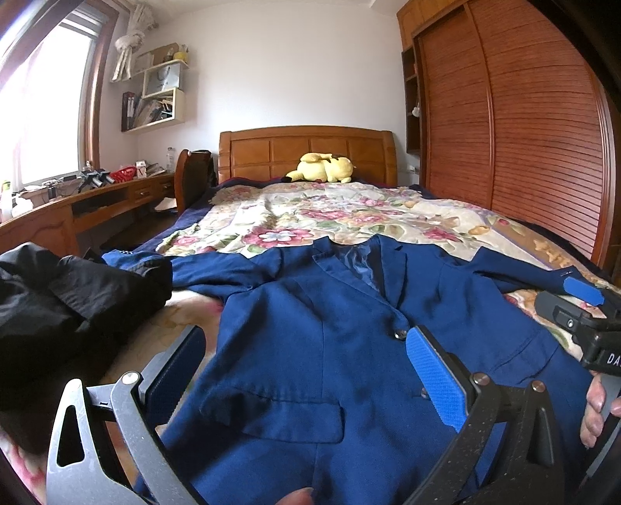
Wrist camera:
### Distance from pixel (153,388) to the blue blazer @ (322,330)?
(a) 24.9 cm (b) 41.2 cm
(a)

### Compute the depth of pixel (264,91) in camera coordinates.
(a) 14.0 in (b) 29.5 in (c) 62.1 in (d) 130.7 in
(c)

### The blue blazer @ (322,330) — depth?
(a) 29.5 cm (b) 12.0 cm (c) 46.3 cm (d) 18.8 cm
(a)

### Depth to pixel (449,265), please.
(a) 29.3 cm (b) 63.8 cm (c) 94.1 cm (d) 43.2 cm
(d)

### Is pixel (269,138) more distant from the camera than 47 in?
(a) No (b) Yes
(b)

